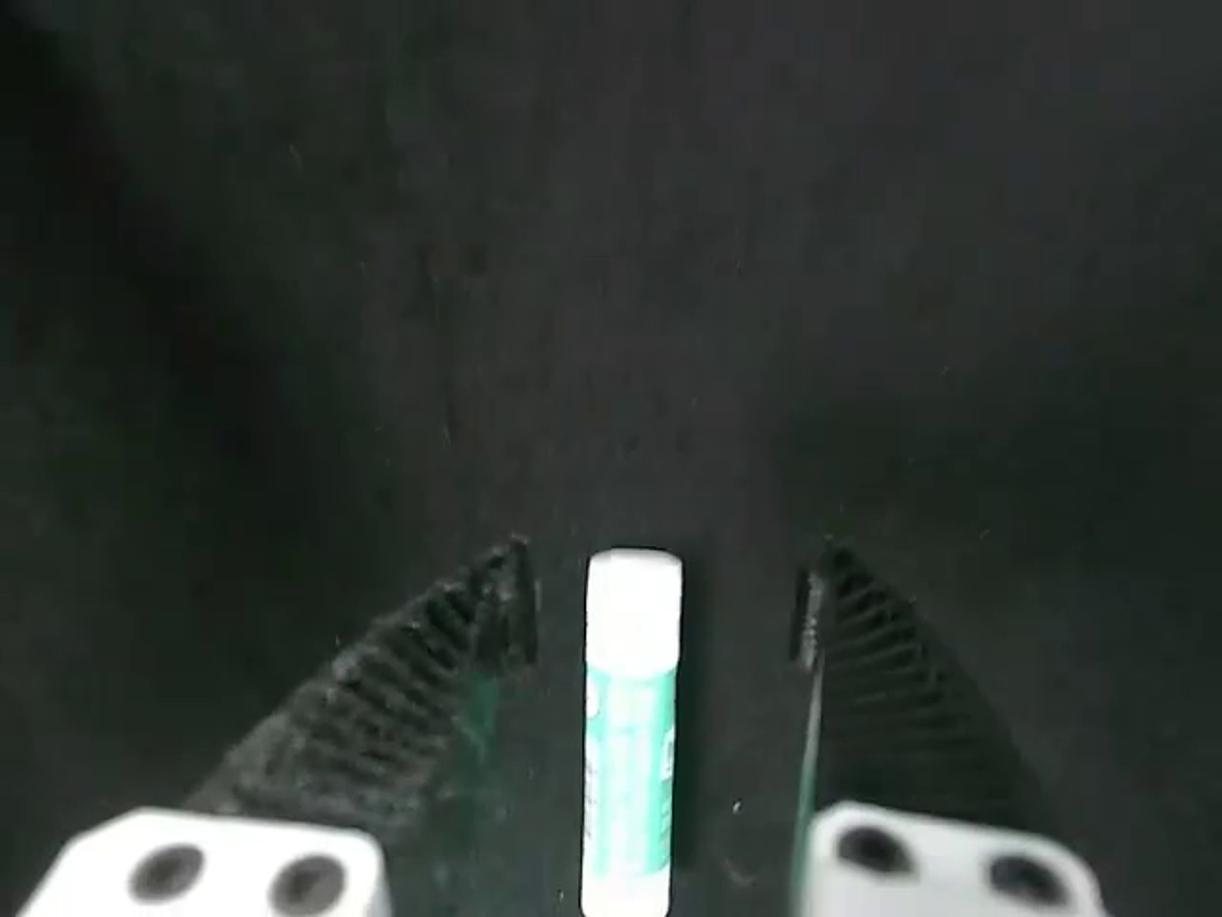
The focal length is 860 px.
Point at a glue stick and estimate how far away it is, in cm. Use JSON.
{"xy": [631, 747], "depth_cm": 19.5}
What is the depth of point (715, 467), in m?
0.205
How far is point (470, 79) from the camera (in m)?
0.196
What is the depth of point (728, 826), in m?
0.214
